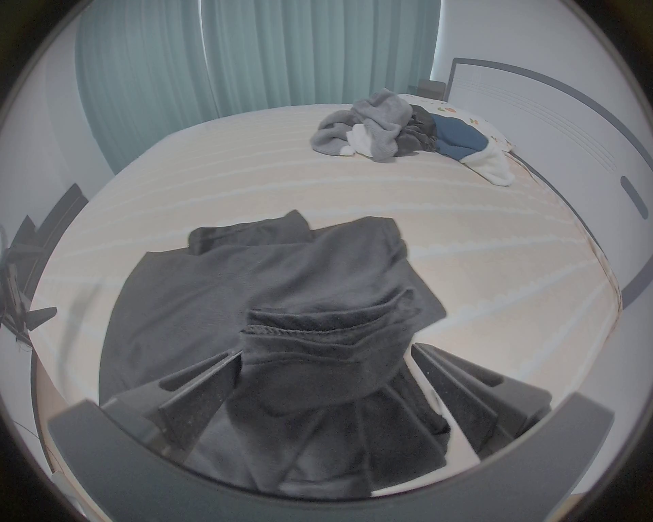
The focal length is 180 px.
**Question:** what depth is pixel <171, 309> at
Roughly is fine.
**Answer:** 5 in.

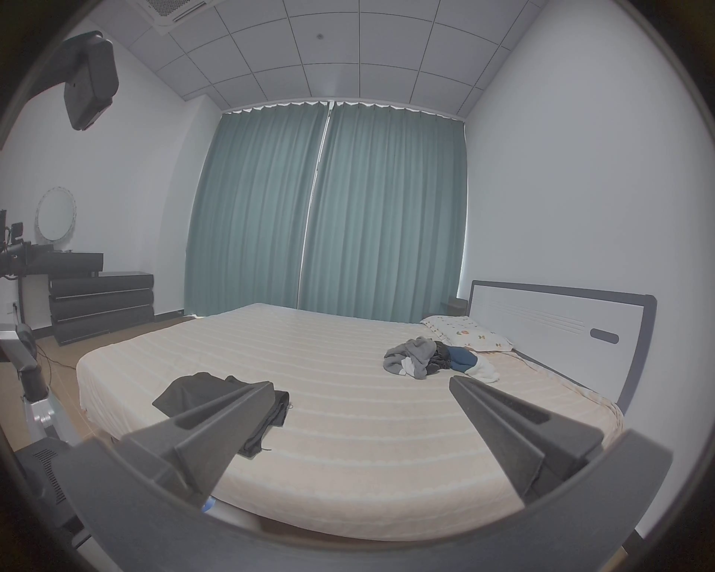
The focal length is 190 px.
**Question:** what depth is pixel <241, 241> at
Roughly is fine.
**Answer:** 77 in.

